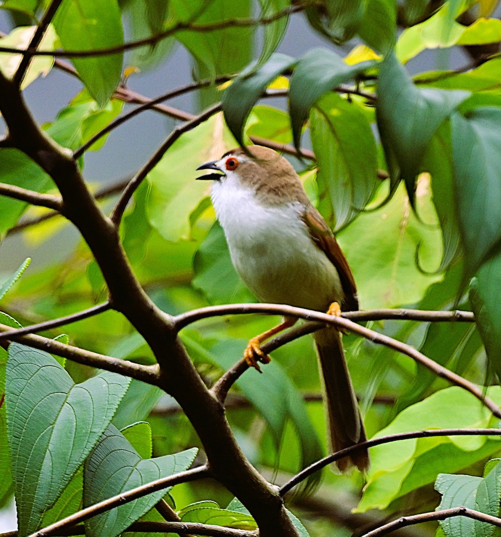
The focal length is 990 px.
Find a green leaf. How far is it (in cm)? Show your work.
Location: (52, 425)
Edges: (31, 531), (62, 367)
Apparent span = sqrt((62 - 31)^2 + (531 - 367)^2) = 167 px
Real span: about 8.1 cm
Depth = focal length * real span / apparent span = 990 * 8.1 / 167 = 48.0 cm
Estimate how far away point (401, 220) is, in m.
0.714
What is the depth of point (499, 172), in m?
0.402
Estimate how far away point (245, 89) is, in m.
0.435
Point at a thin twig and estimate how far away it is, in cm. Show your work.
Location: (301, 311)
Edges: (173, 317), (473, 316)
Apparent span = sqrt((473 - 173)^2 + (317 - 316)^2) = 300 px
Real span: about 14.3 cm
Depth = focal length * real span / apparent span = 990 * 14.3 / 300 = 47.2 cm
